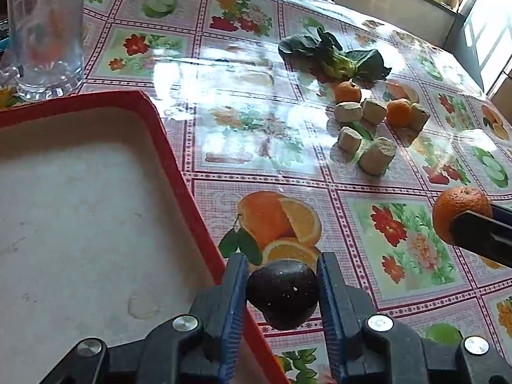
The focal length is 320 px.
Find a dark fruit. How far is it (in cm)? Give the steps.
Position in the image: (284, 285)
Edges: (261, 312), (311, 268)
Apparent span = √((311 - 261)² + (312 - 268)²) = 67 px
Actual span ≈ 2.5 cm
Distance from the camera = focal length × actual span / apparent span = 320 × 2.5 / 67 = 11.9 cm
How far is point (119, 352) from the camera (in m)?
0.07
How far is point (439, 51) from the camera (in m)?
0.67
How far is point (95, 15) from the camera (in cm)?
32.9
